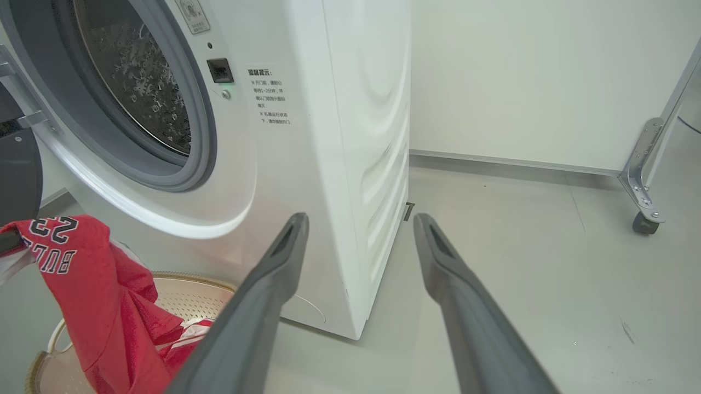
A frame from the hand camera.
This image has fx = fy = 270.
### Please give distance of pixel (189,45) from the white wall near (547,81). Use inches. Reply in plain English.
Taking depth into account, pixel (189,45) and the white wall near (547,81) are 29.6 inches apart.

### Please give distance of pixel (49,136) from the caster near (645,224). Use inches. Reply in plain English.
Taking depth into account, pixel (49,136) and the caster near (645,224) are 47.7 inches apart.

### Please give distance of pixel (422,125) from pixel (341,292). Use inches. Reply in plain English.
Taking depth into account, pixel (422,125) and pixel (341,292) are 24.2 inches apart.

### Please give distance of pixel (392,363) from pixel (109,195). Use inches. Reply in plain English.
Taking depth into account, pixel (392,363) and pixel (109,195) are 22.6 inches apart.

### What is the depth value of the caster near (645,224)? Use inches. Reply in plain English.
The caster near (645,224) sits 23.5 inches from the camera.

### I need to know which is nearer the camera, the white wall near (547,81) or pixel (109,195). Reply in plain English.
In the comparison between the white wall near (547,81) and pixel (109,195), the closer to the camera is pixel (109,195).

